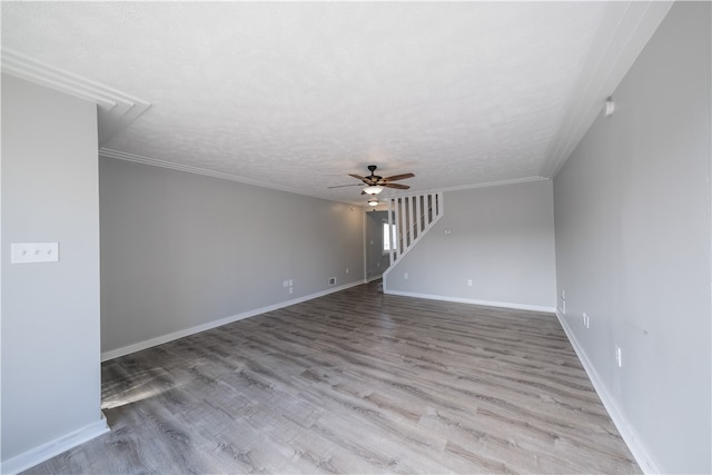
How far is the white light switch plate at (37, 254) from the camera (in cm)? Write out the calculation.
Endpoints: (10, 253), (59, 252)
Actual size ≈ 30.7 cm
Apparent size = √((59 − 10)² + (253 − 252)²) = 49 px
Focal length ≈ 260 px
Depth = focal length × actual size ÷ apparent size = 260 × 30.7 ÷ 49 = 162.9 cm
